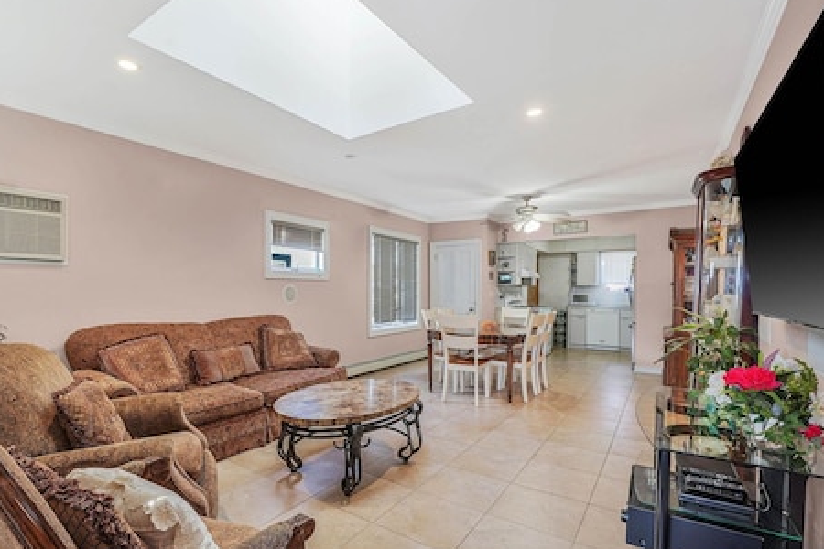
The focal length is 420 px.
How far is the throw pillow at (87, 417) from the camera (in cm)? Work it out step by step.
Endpoints: (76, 381), (110, 444)
True span ≈ 31.1 cm
Apparent span = √((110 − 76)² + (444 − 381)²) = 72 px
Depth = focal length × true span / apparent span = 420 × 31.1 / 72 = 181.4 cm
